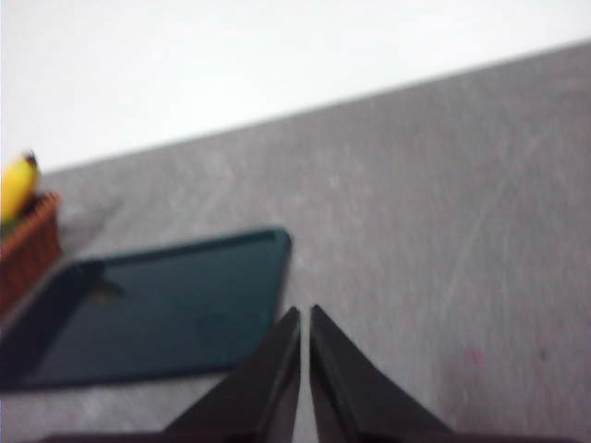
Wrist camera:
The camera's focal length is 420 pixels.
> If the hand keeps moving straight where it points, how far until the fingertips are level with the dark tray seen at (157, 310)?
0.207 m
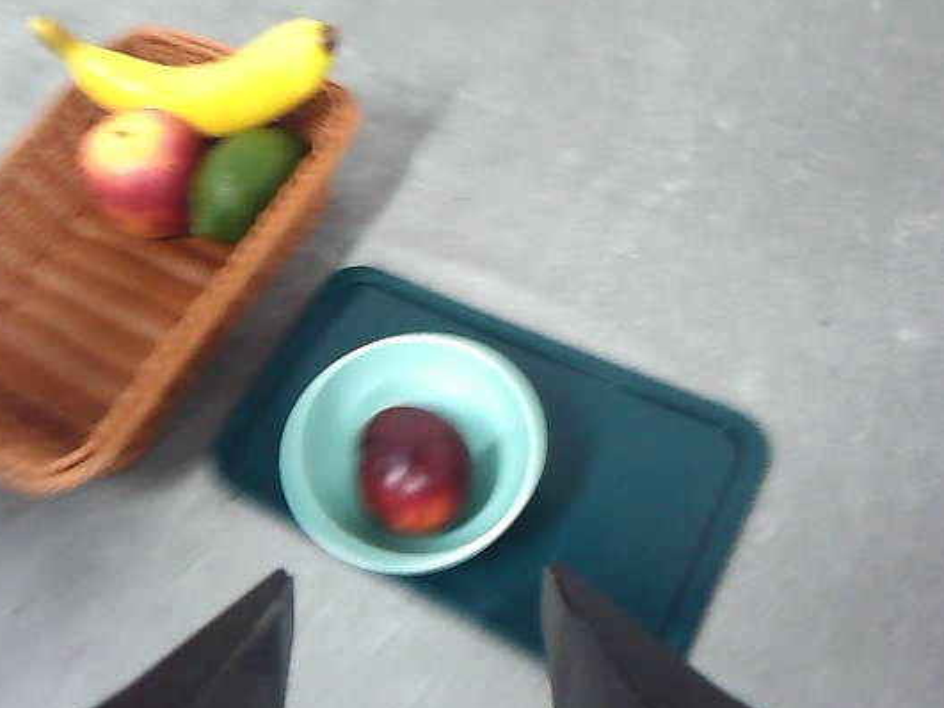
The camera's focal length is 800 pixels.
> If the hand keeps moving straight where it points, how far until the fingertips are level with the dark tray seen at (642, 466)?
0.267 m
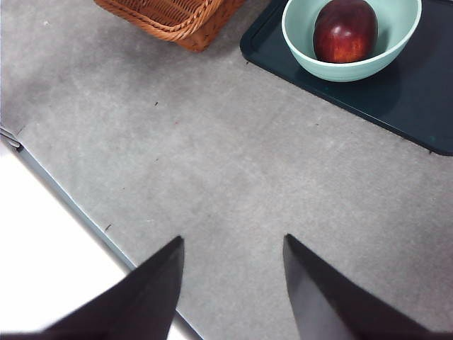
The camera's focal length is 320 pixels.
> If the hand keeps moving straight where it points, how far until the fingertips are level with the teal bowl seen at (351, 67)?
0.187 m
